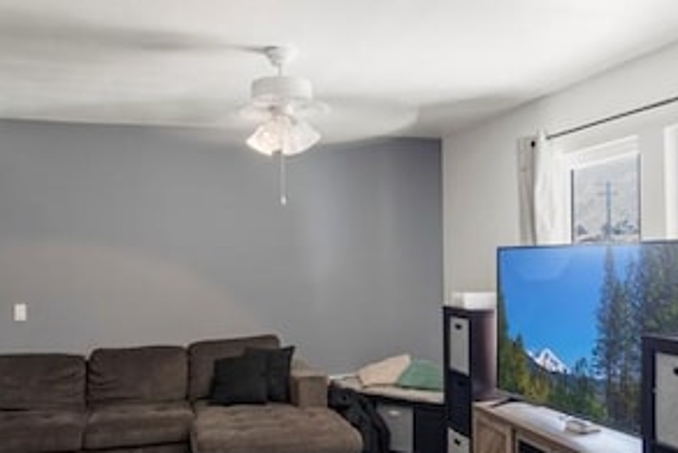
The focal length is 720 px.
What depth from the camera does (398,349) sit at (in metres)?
5.86

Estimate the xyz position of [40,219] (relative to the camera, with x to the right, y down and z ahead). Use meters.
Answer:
(-2.14, -0.04, 5.17)

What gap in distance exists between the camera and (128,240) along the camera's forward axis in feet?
17.5

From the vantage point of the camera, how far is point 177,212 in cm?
543

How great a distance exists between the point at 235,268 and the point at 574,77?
2.84 m

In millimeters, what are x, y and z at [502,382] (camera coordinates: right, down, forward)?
(932, 890, 4024)

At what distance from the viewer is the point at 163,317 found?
17.6 feet

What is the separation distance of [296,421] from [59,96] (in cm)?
244

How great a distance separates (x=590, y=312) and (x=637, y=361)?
0.36 metres

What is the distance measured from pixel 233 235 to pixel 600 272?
306 cm

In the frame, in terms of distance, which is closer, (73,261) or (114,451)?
(114,451)

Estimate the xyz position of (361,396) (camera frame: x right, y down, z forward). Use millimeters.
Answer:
(160, 1230, 5115)

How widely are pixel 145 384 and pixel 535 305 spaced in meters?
2.78

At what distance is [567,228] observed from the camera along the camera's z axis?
14.2 ft

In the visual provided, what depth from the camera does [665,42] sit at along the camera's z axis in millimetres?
3364

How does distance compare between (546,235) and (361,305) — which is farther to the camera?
(361,305)

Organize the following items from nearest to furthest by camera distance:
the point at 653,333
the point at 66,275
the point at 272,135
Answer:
the point at 653,333, the point at 272,135, the point at 66,275

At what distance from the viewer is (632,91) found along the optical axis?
363 centimetres

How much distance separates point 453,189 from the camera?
18.9 feet

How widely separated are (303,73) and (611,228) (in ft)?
6.28

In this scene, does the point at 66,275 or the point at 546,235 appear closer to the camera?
the point at 546,235

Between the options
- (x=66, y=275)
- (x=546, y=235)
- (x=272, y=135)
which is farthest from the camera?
(x=66, y=275)

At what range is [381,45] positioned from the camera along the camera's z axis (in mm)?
3419
